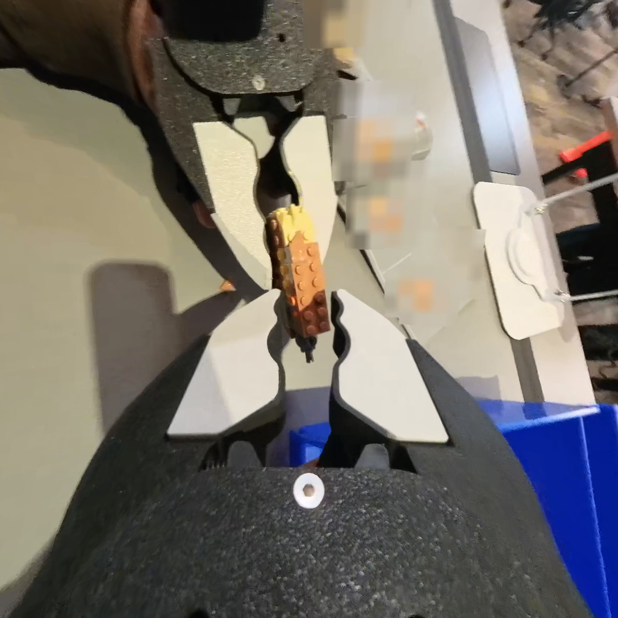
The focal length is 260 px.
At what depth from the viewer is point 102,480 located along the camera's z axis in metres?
0.054

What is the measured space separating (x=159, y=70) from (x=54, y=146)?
0.414 ft

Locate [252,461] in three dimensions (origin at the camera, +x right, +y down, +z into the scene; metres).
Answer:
(-0.012, 0.034, 0.057)

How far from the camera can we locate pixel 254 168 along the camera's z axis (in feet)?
0.443

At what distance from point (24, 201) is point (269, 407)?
22.1cm

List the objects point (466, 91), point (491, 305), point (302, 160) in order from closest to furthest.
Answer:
1. point (302, 160)
2. point (491, 305)
3. point (466, 91)

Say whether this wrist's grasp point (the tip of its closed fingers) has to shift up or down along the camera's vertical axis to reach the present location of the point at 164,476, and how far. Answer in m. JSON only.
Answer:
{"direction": "down", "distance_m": 0.044}

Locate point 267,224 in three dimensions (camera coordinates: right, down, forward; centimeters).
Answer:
(-2.3, -4.7, 14.4)

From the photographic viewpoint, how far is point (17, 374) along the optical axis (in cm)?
15.5

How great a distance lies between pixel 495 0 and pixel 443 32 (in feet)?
0.722

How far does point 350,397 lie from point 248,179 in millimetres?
120

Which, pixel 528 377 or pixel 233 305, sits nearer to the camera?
pixel 233 305

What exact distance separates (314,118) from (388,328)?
0.393ft

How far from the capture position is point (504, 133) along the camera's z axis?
1.391 feet

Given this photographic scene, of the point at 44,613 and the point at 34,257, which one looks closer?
the point at 44,613

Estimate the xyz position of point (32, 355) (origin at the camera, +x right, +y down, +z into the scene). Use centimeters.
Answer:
(-17.0, 2.9, 15.9)

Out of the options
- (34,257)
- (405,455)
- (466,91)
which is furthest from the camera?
(466,91)

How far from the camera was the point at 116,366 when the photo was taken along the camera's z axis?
0.576 ft

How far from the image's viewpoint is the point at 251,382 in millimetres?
76

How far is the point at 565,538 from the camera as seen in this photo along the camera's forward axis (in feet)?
0.854

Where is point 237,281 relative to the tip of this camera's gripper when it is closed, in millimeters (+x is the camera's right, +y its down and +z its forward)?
(-59, -15, 72)

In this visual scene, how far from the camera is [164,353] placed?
0.188m

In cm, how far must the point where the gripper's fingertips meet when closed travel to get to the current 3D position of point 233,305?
9.2

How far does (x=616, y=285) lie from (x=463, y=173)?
165.6 cm

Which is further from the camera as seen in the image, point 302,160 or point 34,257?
point 34,257

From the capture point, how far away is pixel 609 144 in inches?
45.23

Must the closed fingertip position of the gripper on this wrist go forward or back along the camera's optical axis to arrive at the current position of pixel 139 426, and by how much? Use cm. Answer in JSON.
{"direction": "back", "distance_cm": 8.1}
